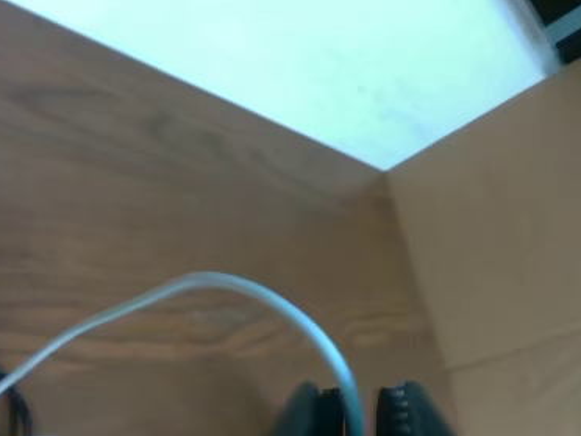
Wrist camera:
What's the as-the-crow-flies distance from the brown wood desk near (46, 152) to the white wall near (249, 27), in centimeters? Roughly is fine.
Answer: Around 26 centimeters, point to point.
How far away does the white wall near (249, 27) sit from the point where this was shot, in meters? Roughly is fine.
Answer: Looks like 0.60 meters.
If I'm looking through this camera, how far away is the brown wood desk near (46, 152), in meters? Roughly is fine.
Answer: About 0.48 meters from the camera.
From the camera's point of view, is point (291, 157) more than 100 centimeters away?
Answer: no
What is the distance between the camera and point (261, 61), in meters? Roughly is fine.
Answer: Approximately 0.66 meters.
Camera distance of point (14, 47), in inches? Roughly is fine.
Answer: Looks like 20 inches.
